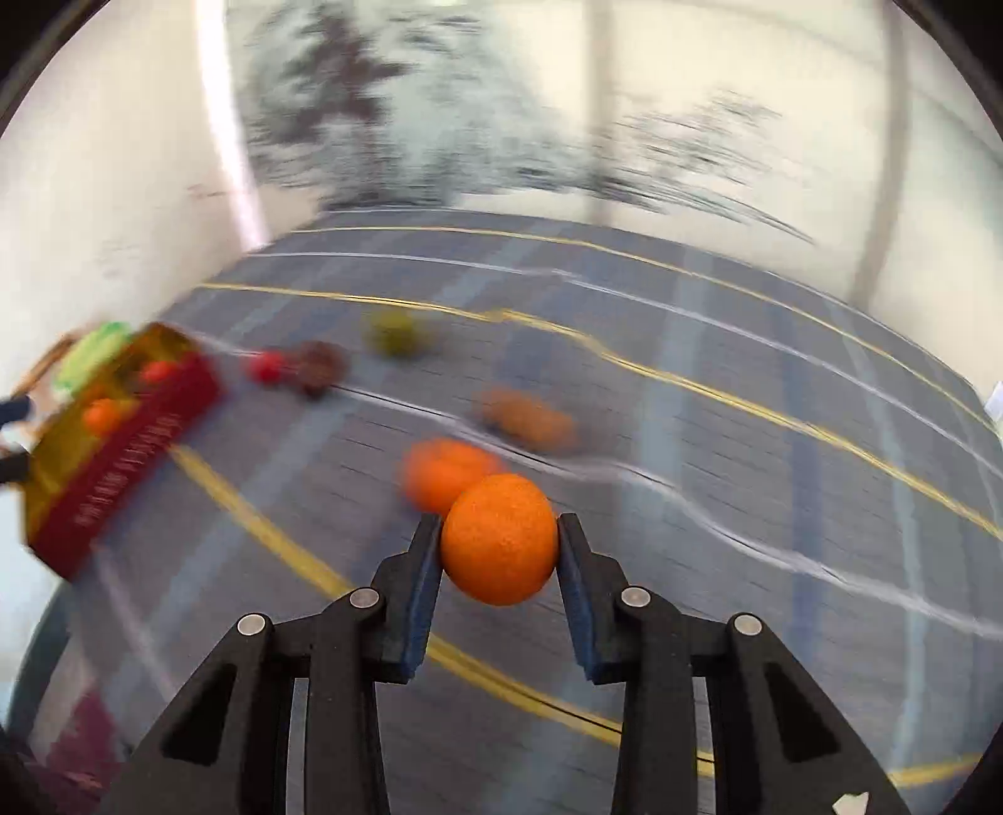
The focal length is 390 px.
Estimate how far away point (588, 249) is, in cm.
41.9
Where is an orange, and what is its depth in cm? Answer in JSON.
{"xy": [499, 530], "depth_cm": 9.8}
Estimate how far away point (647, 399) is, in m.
0.233
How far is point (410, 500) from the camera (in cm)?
18.7
